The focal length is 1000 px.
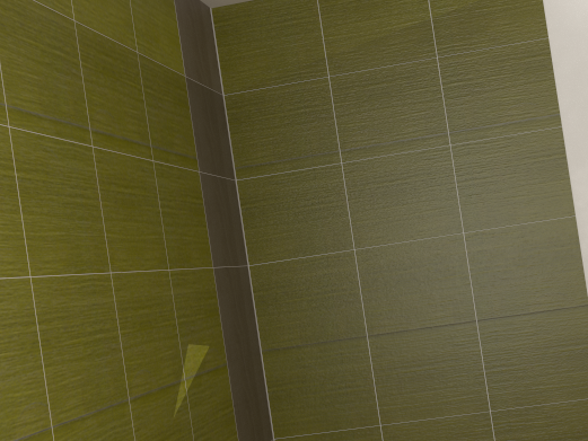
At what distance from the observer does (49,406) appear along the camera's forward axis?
110 inches

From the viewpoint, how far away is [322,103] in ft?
15.7

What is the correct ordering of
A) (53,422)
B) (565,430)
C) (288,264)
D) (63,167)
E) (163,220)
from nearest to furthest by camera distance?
(53,422) → (63,167) → (163,220) → (565,430) → (288,264)

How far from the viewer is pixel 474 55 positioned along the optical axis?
4.62 meters

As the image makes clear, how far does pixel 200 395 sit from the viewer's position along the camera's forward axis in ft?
12.9

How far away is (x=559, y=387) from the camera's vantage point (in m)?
4.48

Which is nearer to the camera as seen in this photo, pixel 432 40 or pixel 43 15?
pixel 43 15

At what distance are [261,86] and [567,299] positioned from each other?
69.4 inches

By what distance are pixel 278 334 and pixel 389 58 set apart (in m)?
1.41

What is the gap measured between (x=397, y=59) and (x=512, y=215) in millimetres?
914

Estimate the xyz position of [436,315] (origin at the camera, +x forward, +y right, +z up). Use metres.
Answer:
(4.62, 0.66, -0.44)

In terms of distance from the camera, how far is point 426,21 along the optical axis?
4678mm

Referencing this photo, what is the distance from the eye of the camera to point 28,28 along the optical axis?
3046 mm

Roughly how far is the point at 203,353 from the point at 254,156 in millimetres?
1185

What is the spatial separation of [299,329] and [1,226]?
2.27 meters

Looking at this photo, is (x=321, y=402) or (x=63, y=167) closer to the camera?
(x=63, y=167)

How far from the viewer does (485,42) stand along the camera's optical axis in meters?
4.61

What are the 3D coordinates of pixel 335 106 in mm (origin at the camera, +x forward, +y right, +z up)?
(4766, 200, 539)

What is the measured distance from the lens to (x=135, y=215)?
3597 mm

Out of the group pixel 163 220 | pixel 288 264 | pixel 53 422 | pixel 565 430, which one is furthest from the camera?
pixel 288 264

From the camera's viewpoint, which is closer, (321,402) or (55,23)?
(55,23)

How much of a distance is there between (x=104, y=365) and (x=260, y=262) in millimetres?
1746

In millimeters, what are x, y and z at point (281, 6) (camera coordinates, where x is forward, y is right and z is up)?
(4842, -55, 1021)
